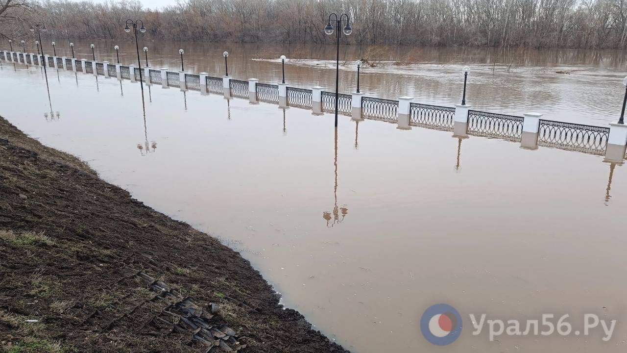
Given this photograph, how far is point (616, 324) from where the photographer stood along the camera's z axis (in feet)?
19.1

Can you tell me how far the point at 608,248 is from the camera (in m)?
7.77

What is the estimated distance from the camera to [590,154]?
44.1ft

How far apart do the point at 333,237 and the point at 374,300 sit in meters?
1.97

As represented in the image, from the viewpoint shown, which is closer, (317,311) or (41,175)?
(317,311)

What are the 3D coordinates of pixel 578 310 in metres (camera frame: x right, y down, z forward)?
(3.42, 1.73, 6.08)

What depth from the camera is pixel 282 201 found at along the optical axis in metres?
9.58

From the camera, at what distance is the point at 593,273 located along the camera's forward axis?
6.96 m

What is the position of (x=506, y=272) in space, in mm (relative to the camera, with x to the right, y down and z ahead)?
(2842, 1416, 6930)

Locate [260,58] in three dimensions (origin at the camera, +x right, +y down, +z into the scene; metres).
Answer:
(-6.28, -13.91, 55.62)

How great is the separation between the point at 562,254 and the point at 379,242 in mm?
2899

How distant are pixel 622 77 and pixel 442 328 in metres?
38.9

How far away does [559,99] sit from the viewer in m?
24.9

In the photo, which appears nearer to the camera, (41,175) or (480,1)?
(41,175)

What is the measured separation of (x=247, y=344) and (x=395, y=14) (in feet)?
264

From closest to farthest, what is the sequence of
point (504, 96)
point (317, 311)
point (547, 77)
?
point (317, 311)
point (504, 96)
point (547, 77)

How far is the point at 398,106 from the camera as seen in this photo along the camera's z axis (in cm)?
1822

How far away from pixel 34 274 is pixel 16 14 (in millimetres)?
37762

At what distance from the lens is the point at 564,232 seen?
27.2 feet

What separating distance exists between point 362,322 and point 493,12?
77.4 meters

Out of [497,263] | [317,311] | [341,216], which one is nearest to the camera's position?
[317,311]

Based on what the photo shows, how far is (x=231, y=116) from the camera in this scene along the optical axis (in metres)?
18.4

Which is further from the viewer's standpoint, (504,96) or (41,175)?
(504,96)
